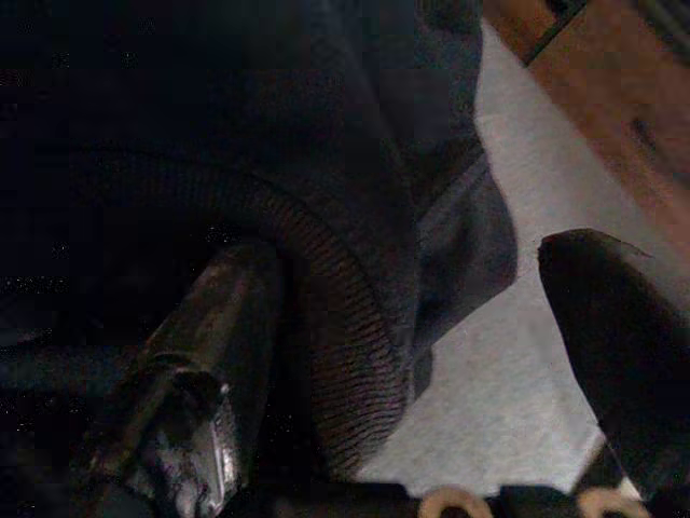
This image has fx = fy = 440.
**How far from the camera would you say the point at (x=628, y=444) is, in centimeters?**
7.1 cm

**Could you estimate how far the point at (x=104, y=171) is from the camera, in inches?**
3.8 in

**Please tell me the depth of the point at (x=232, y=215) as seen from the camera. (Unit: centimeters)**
9.5 cm

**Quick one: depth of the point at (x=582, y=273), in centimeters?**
8.6 cm

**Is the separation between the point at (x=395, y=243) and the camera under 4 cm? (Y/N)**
N

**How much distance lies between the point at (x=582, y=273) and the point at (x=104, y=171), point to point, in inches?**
4.1 in

